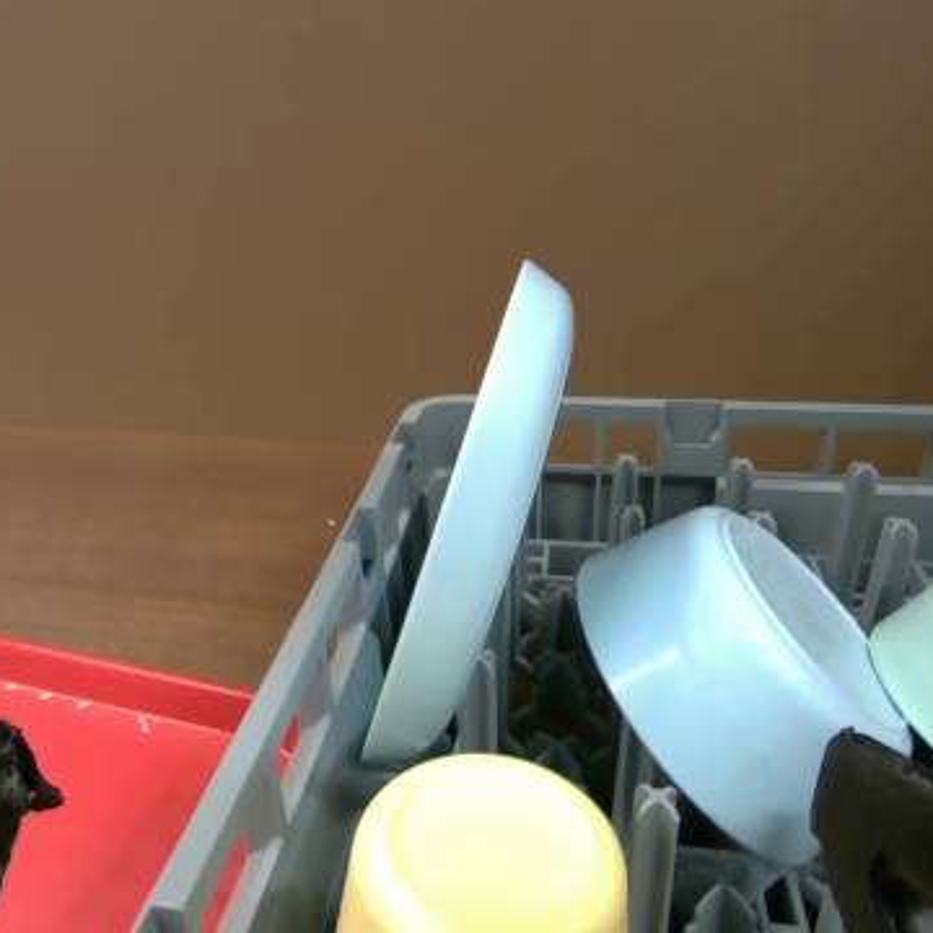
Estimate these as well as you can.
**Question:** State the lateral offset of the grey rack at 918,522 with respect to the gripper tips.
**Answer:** 24.8 cm right.

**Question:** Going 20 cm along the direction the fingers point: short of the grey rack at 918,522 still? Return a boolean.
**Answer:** True

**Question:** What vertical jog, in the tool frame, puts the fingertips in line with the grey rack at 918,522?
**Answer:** 12.8 cm down.

